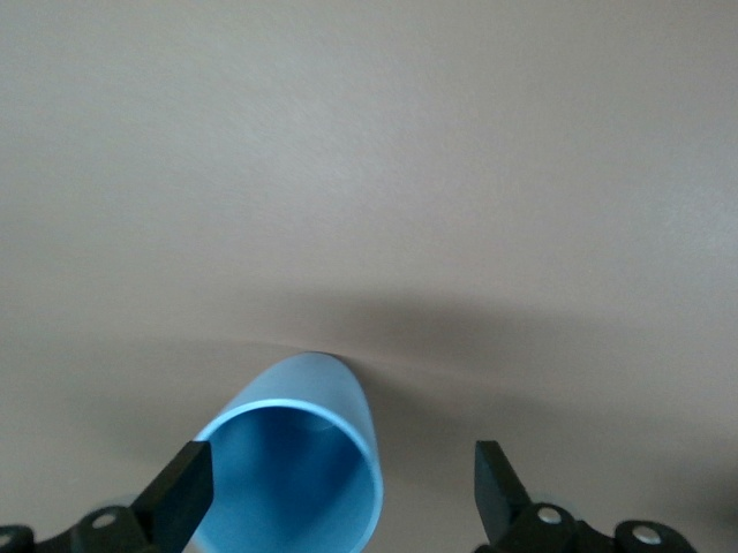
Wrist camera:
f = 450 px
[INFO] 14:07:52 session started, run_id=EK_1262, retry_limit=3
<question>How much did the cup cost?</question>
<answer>I can't tell the cup's price from the photo.</answer>
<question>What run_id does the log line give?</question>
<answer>EK_1262</answer>
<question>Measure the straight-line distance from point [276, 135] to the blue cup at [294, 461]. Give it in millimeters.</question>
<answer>185</answer>
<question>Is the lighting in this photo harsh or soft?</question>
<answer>The lighting is soft, with blurry-edged shadows on the surface.</answer>
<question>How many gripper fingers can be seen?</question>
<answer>Two gripper fingers.</answer>
